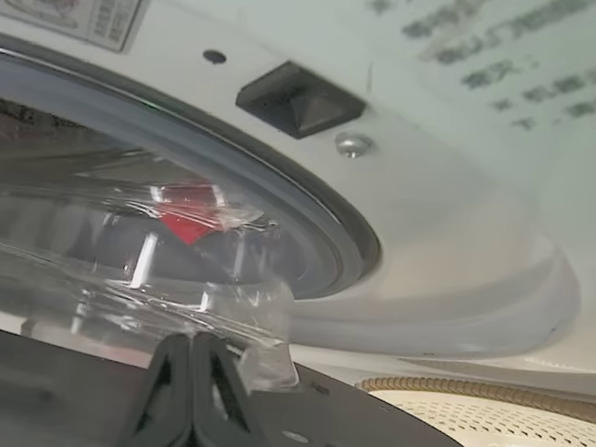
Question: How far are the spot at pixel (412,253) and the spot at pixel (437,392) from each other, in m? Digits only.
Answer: 0.279

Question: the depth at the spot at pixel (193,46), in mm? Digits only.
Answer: 116

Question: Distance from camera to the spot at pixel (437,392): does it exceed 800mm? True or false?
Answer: False

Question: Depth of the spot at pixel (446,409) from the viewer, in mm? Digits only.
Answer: 508

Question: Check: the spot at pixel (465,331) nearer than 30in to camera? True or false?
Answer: True

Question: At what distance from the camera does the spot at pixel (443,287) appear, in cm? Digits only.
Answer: 26.3

